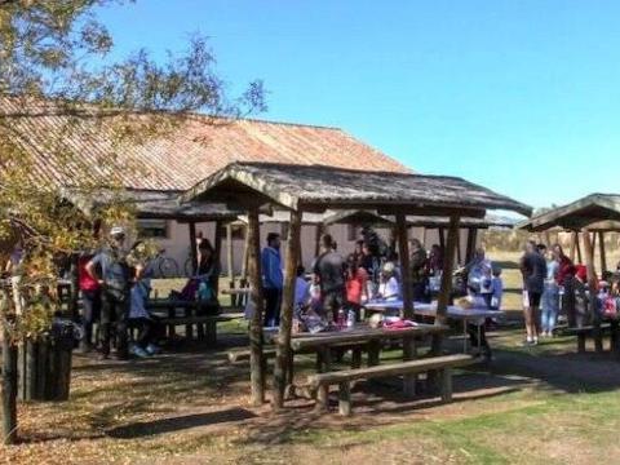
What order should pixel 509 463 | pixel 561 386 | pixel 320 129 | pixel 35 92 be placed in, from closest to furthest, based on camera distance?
pixel 509 463 < pixel 35 92 < pixel 561 386 < pixel 320 129

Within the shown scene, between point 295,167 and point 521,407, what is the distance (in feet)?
11.1

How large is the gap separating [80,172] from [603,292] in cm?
1184

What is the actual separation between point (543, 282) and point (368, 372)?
20.5ft

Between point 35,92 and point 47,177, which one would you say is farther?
point 35,92

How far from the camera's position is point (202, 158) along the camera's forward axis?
1202 inches

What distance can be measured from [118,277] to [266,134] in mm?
24366

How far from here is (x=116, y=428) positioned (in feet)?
24.9

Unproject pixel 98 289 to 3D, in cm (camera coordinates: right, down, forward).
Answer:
(-296, 81, 1186)

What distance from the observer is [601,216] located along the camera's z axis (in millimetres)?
13119

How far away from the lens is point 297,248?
8.27 meters

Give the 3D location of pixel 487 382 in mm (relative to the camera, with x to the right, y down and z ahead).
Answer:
(2151, 1823, 10083)

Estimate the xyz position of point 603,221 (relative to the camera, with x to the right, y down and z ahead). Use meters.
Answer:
(4.80, -0.18, 13.53)

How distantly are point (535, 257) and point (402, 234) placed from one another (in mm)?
4514

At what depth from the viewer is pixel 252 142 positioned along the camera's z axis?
33.5 m

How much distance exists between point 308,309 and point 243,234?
67.5ft

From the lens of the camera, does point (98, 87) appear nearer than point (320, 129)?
Yes

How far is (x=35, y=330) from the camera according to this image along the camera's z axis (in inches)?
236

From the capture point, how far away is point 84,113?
329 inches

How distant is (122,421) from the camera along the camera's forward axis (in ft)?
25.8

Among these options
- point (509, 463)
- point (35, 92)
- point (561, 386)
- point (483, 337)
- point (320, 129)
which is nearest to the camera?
point (509, 463)

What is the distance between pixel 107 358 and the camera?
11745 mm

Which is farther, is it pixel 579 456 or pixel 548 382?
pixel 548 382
